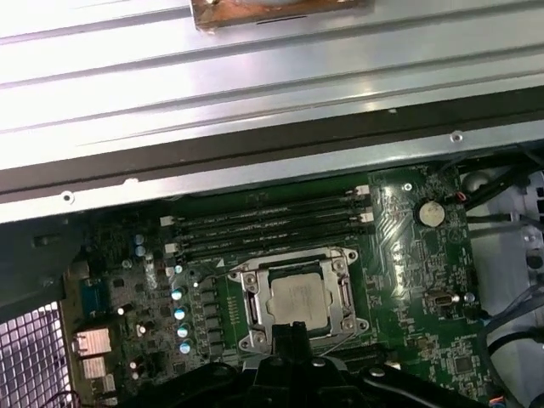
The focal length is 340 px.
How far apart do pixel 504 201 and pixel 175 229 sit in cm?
27.3

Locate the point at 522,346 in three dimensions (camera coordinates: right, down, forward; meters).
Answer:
(0.210, 0.116, 0.279)

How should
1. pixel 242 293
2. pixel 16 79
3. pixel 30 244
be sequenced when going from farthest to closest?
pixel 16 79 → pixel 242 293 → pixel 30 244

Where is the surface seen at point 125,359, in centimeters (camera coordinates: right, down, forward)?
(-11.4, 11.9, 26.2)

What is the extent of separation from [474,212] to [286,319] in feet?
0.60

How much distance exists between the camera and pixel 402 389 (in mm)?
97

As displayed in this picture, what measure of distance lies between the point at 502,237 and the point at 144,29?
0.35m

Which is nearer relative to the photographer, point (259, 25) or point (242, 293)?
point (242, 293)

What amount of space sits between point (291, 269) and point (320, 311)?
3.8 cm

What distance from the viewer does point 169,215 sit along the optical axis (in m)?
0.26

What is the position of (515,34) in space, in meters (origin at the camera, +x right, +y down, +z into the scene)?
(0.213, -0.151, 0.291)

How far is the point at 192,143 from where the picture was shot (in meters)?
0.12

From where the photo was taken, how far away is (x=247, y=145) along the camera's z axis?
115mm

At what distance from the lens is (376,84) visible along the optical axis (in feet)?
0.96

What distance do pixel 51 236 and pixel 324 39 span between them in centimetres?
25.6

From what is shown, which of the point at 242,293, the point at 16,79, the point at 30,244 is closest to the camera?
the point at 30,244

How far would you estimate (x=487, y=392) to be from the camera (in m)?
0.27

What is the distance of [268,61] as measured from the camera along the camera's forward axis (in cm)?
29.0

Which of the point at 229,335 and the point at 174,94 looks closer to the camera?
the point at 229,335

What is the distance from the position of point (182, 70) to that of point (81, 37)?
91 millimetres

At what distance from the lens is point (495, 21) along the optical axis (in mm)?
290

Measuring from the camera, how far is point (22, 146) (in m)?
0.29

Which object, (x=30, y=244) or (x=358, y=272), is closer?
(x=30, y=244)
